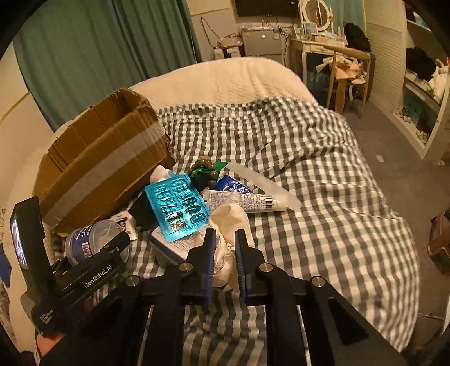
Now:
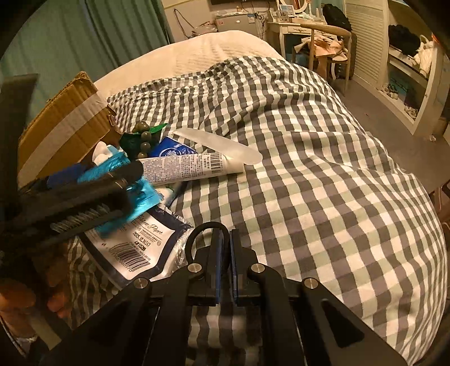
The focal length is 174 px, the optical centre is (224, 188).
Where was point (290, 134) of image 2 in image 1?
[319, 185]
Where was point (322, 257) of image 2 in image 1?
[332, 270]
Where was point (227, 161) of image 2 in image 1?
[276, 203]
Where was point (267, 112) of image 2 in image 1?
[302, 161]
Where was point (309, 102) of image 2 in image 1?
[334, 153]
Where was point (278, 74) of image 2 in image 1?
[311, 122]
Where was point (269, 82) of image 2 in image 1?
[304, 130]
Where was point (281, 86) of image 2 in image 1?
[313, 135]
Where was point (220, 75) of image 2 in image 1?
[261, 113]
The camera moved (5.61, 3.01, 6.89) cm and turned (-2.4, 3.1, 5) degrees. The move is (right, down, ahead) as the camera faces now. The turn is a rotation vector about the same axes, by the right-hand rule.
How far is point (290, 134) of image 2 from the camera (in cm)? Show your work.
Match in image 1: (319, 185)
Lens distortion: too large to triangulate
Estimated depth ~ 16.7 cm
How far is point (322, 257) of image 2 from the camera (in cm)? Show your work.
Match in image 1: (332, 270)
Lens distortion: too large to triangulate
Estimated depth ~ 8.5 cm
